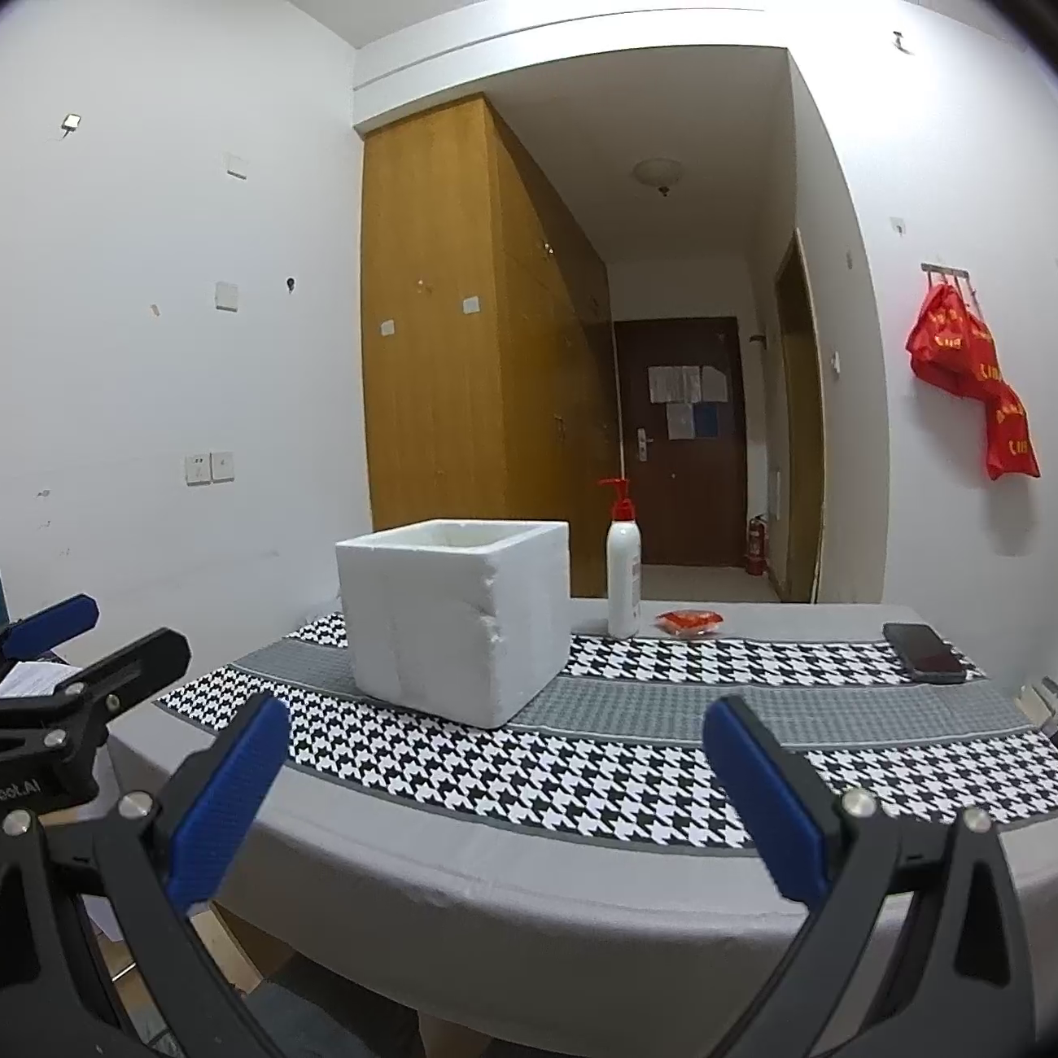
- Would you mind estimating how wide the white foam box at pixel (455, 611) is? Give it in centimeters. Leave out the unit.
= 23.2
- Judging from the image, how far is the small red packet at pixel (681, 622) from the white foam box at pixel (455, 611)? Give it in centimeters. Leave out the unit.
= 32.9
